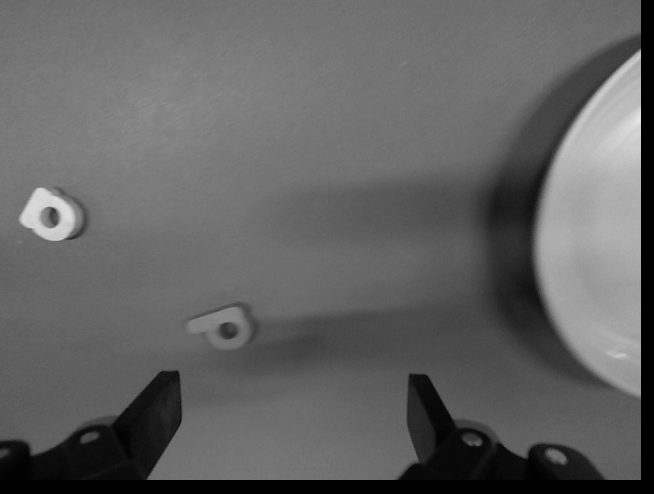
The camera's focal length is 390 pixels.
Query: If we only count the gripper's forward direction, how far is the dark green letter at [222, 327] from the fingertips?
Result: Approx. 2.2 inches
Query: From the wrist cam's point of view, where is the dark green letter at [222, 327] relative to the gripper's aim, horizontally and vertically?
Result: Left 1.8 inches; up 0.2 inches
